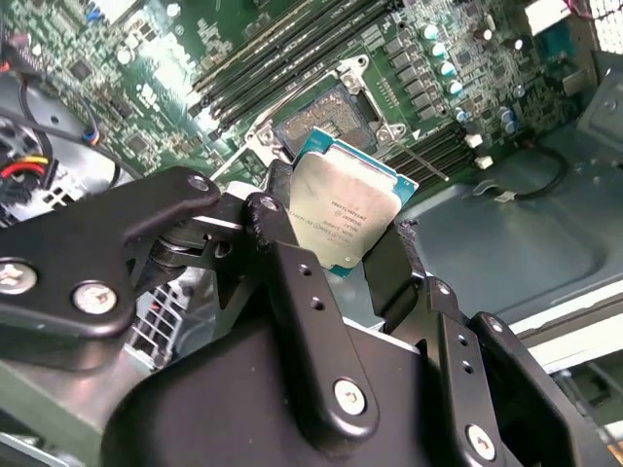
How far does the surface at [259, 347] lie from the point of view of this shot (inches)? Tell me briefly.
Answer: The surface at [259, 347] sits about 2.8 inches away.
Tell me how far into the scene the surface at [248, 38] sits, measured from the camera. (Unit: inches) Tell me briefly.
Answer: It's roughly 9.8 inches from the lens.
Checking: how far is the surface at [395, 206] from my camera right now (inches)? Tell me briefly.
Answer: Approximately 5.7 inches.
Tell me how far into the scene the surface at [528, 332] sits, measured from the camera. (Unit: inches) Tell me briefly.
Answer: Close to 7.2 inches.
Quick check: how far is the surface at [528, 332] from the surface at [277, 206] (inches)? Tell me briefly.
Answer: Looks like 5.7 inches.
